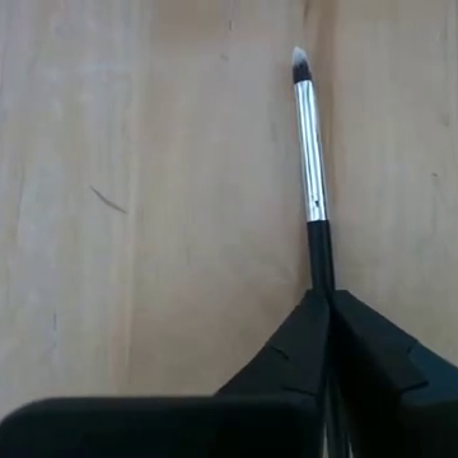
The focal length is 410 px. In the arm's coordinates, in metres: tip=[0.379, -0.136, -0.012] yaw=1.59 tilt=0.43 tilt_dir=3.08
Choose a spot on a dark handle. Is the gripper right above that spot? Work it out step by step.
Dark handle: pixel (318, 260)
Going straight down, the gripper lands at: (320, 307)
Offset right in the picture ≈ -0.001 m
Offset up in the picture ≈ 0.012 m
Picture right, in the arm's axes = (cos(yaw), sin(yaw)) = (cos(1.59), sin(1.59)) = (-0.019, 1.000)
Picture up, in the arm's axes = (-sin(yaw), cos(yaw)) = (-1.000, -0.019)
Move = offset right × picture right + offset up × picture up = -0.001 × (-0.019, 1.000) + 0.012 × (-1.000, -0.019) = (-0.012, -0.001) m
New position = tip + move = (0.379, -0.136) + (-0.012, -0.001) = (0.367, -0.137) m
Length of the move = √((-0.012)² + (-0.001)²) = 0.012 m
Lined up (within 0.02 m)? 0.012 < 0.02, so yes
